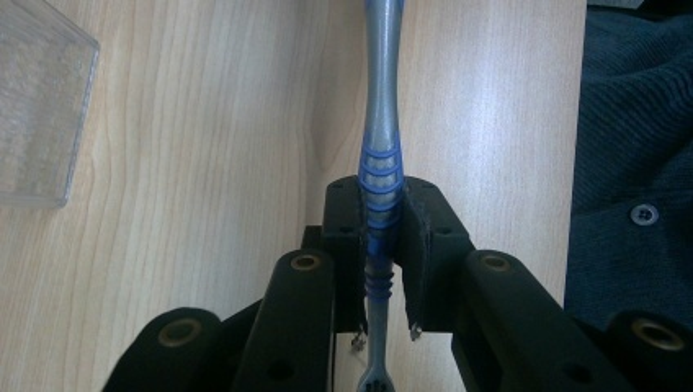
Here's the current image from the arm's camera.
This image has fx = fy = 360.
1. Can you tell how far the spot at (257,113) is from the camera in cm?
Maybe 19.2 centimetres.
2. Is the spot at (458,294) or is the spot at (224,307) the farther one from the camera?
The farther one is the spot at (224,307).
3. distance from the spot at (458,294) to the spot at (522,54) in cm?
About 16.2 centimetres.
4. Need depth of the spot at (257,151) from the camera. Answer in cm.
Estimated at 19.0 centimetres.
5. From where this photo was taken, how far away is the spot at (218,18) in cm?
20.0 centimetres from the camera.
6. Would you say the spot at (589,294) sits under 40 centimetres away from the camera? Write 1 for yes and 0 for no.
1
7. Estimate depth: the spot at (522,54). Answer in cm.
The spot at (522,54) sits about 18.7 centimetres away.
